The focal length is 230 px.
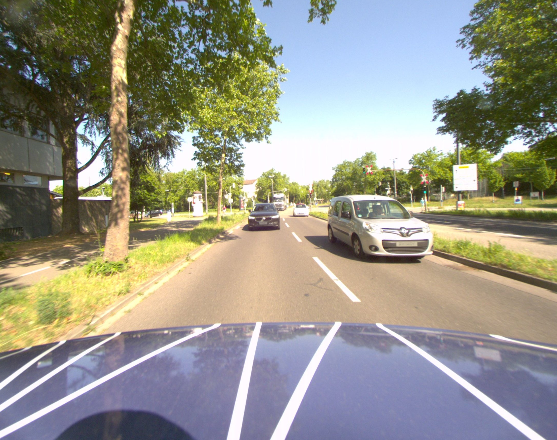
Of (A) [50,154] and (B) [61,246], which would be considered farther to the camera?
(A) [50,154]

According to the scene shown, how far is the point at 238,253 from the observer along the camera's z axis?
317 inches

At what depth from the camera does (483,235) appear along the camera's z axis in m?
11.8

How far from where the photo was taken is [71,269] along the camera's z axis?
6370 millimetres

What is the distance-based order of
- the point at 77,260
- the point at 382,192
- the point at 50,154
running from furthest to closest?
1. the point at 382,192
2. the point at 50,154
3. the point at 77,260

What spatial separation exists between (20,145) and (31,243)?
5279mm

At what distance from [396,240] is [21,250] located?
1399cm

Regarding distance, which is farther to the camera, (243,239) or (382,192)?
(382,192)

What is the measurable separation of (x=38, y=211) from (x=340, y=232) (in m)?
16.9

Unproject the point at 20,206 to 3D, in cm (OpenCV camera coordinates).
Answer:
(-1412, -69, 1165)

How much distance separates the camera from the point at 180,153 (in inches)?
630

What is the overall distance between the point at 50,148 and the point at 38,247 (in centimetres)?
724

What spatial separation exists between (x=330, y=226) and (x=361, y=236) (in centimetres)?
210

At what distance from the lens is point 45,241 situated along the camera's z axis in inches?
440

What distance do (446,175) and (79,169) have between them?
225ft

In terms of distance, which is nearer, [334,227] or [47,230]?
[334,227]

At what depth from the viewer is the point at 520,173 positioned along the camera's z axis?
57.8 meters

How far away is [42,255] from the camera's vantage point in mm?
8072

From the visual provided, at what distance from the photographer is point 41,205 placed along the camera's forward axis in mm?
12851

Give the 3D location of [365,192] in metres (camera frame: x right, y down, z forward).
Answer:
(24.84, -8.19, 69.98)

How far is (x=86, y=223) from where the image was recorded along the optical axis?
16.3 m

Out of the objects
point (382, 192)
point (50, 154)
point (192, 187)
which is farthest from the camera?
point (192, 187)

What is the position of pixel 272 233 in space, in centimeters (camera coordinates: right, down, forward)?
(-44, 77, 1401)
